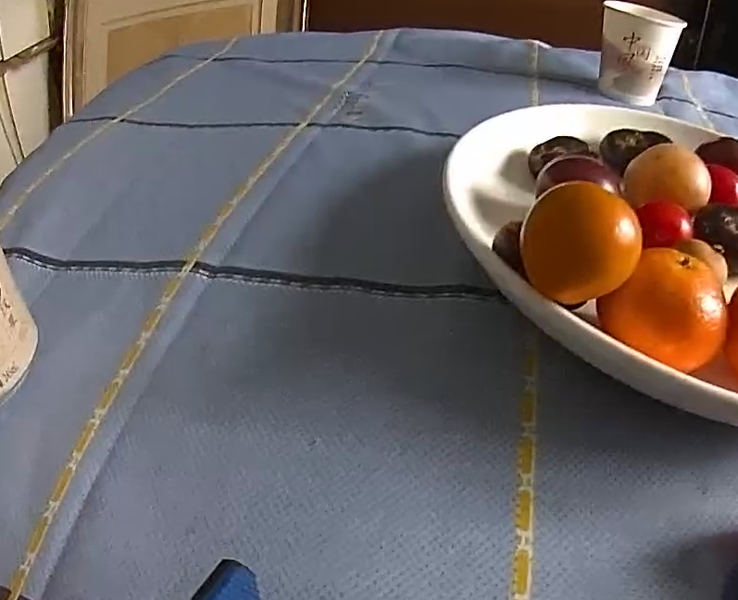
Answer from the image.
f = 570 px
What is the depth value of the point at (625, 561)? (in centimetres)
~14.3 centimetres

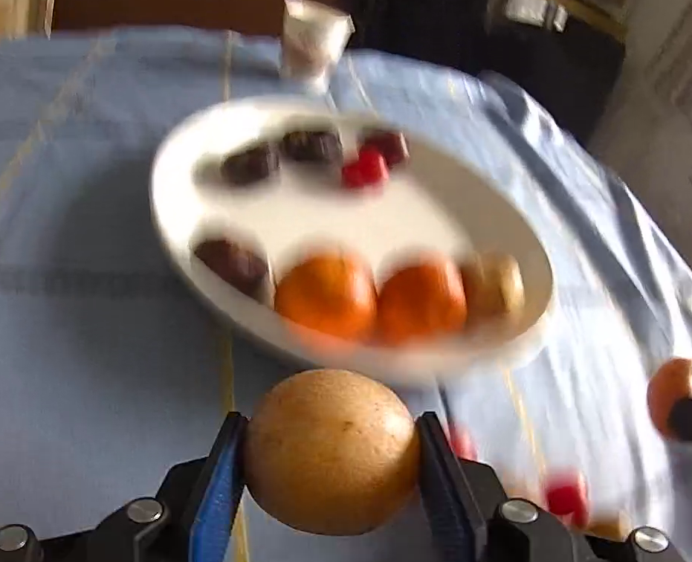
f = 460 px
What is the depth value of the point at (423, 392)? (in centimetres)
~22.7 centimetres

